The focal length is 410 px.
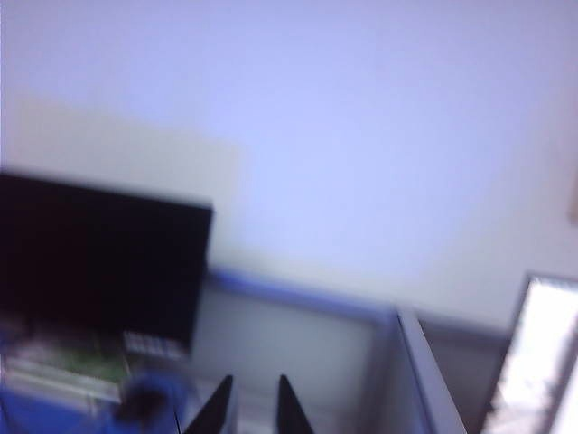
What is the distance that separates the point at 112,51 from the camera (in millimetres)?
846

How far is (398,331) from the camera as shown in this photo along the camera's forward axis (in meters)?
0.783

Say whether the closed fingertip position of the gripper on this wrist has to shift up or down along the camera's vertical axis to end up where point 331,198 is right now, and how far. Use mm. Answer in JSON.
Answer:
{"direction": "up", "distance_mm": 73}

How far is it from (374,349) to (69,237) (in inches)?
26.25

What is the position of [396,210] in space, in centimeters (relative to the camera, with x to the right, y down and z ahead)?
(20.6, -1.1, 83.1)

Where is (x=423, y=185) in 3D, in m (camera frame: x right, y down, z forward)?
(0.256, -0.059, 0.816)

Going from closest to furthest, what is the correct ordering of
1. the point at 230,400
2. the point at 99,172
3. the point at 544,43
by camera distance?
the point at 230,400
the point at 544,43
the point at 99,172

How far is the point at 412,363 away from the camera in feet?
1.882

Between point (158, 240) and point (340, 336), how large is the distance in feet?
1.425

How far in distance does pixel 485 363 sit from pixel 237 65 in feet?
2.599

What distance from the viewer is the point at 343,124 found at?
815 mm

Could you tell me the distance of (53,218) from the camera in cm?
80.8

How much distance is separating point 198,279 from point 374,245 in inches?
14.24

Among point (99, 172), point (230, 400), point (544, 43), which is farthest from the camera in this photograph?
point (99, 172)

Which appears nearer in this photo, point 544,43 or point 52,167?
point 544,43

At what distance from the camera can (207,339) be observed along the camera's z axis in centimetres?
93.6

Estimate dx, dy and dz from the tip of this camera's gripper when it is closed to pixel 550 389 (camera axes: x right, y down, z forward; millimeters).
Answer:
(387, 218, 510)

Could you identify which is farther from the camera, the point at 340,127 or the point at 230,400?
the point at 340,127

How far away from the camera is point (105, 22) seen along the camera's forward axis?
83.8cm

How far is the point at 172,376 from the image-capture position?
920mm

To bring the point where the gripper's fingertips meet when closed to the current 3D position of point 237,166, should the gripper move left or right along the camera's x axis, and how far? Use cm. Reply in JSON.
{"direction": "left", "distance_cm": 11.0}

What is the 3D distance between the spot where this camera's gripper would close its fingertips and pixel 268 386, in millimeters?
906

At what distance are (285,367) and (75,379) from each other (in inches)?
16.73

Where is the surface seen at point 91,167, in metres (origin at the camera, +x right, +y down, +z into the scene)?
(-0.440, -0.104, 0.896)

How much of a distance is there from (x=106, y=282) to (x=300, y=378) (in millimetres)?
461

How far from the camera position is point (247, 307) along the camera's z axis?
0.915 m

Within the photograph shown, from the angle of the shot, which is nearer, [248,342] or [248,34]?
[248,34]
